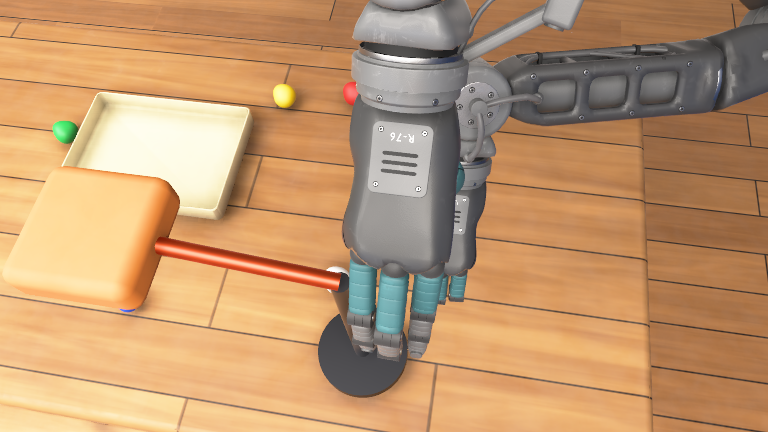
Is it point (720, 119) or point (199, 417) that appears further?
point (720, 119)

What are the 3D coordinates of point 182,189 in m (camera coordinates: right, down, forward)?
(-0.330, -0.043, 0.956)

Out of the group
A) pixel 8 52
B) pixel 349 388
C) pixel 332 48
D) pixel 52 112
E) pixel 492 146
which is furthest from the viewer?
pixel 332 48

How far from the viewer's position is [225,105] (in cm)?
98.9

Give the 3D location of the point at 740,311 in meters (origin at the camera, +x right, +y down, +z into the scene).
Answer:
(1.022, 0.274, 1.672)

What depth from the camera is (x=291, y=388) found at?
0.804m

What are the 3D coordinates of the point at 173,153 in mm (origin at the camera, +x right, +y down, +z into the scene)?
(-357, -106, 989)

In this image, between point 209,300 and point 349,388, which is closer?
point 349,388

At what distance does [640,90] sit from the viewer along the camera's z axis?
21.91 inches

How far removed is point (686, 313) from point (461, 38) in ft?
5.398

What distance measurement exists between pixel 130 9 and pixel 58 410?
1989 millimetres

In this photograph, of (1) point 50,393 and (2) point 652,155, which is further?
(2) point 652,155

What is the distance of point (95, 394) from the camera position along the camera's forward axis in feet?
2.674

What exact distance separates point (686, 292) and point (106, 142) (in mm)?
1572

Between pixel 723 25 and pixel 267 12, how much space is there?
1727 mm

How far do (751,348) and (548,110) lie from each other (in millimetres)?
1446

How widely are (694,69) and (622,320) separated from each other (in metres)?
0.400

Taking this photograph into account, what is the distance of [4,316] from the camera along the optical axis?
0.875 metres

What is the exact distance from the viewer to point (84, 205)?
55.8 centimetres

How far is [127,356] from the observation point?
2.747 ft

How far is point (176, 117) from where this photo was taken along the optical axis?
1.024 meters

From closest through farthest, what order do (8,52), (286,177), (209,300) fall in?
1. (209,300)
2. (286,177)
3. (8,52)

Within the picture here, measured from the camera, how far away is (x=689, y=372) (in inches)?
63.13
